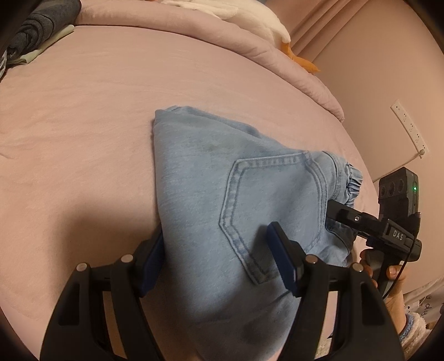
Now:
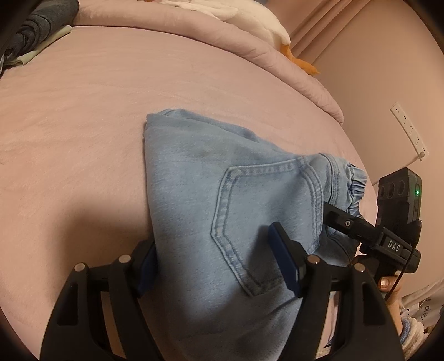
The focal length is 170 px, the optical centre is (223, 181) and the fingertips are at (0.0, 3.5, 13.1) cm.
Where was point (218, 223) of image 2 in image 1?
[226, 214]
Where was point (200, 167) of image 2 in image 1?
[209, 160]
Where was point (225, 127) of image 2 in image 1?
[230, 124]
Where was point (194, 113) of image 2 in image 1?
[200, 110]
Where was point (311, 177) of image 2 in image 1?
[317, 173]
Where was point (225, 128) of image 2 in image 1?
[230, 124]
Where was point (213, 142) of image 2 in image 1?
[220, 137]
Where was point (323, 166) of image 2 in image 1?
[328, 163]
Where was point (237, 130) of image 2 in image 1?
[241, 127]
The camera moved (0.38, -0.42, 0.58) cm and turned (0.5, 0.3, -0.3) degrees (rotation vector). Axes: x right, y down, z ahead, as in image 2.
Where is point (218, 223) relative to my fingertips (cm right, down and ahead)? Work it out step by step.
Same point in image 1: (226, 214)
Lens distortion: small
Without the rotation = (226, 214) rotated by (-0.5, -0.3, 0.3) degrees = (225, 216)
Shift in x = 225 - 218 = 7 px, too small to triangulate
Estimated depth ~ 10.5 cm
Right of the camera = (x - centre x) * depth / focal length = (218 - 223) * 10.5 / 170 = -0.3 cm
Down from the camera = (y - centre y) * depth / focal length = (223 - 181) * 10.5 / 170 = 2.6 cm
Offset = (right, down, depth) - fingertips = (-0.3, 2.6, 10.5) - (0.0, 3.5, 13.1) = (-0.3, -0.9, -2.6) cm
Is that point where the fingertips would close? maybe
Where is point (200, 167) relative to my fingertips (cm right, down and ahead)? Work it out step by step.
Same point in image 1: (209, 160)
Lens distortion: small
Without the rotation = (209, 160) rotated by (-0.5, -0.3, 0.3) degrees = (208, 161)
Shift in x = 208 - 200 = 8 px, too small to triangulate
Estimated depth ~ 11.6 cm
Right of the camera = (x - centre x) * depth / focal length = (200 - 223) * 11.6 / 170 = -1.6 cm
Down from the camera = (y - centre y) * depth / focal length = (167 - 181) * 11.6 / 170 = -1.0 cm
Offset = (right, down, depth) - fingertips = (-1.6, -1.0, 11.6) - (0.0, 3.5, 13.1) = (-1.6, -4.5, -1.5) cm
Is that point where the fingertips would close? no
